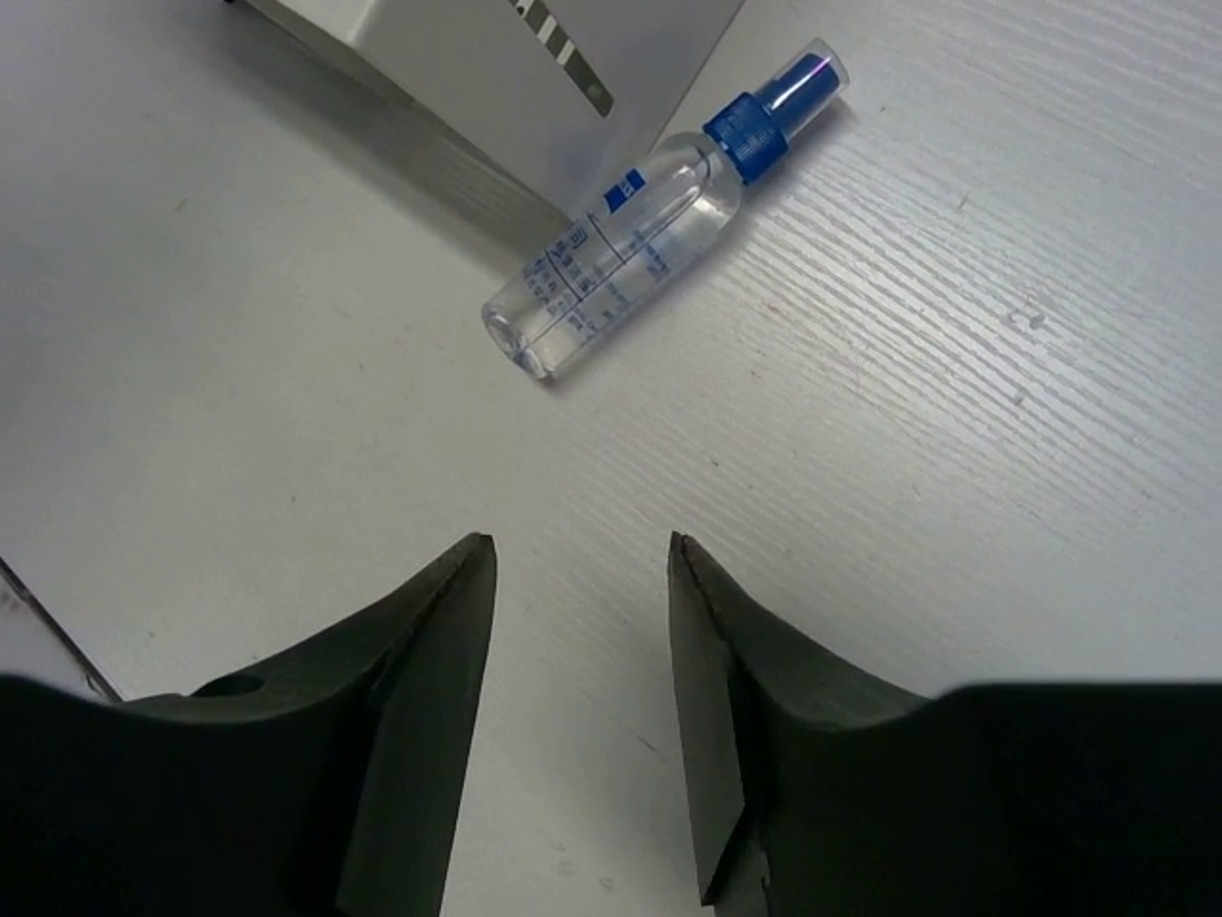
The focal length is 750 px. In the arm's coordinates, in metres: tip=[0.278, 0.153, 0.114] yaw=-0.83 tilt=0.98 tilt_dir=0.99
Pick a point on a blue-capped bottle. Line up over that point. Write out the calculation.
Blue-capped bottle: at (655, 220)
Spot straight below the gripper: (702, 533)
Error right in the image ≈ -0.007 m
Error up in the image ≈ 0.096 m
Image right, in the arm's axes = (cos(yaw), sin(yaw)) = (cos(-0.83), sin(-0.83)) = (0.675, -0.738)
Image up, in the arm's axes = (-sin(yaw), cos(yaw)) = (0.738, 0.675)
Move = error right × image right + error up × image up = -0.007 × (0.675, -0.738) + 0.096 × (0.738, 0.675) = (0.066, 0.070) m
New position = tip + move = (0.278, 0.153) + (0.066, 0.070) = (0.344, 0.223) m
Length of the move = √(0.066² + 0.070²) = 0.096 m
Lined up to begin with (within 0.02 m)? 0.096 ≥ 0.02, so no
